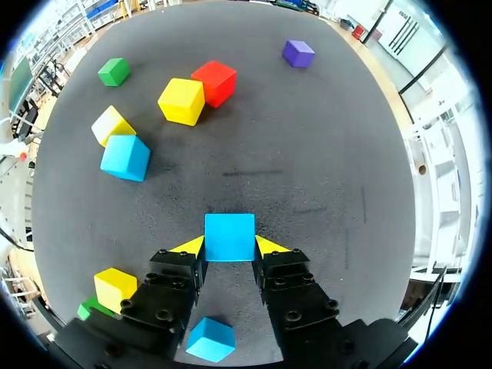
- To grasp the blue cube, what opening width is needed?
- around 30 mm
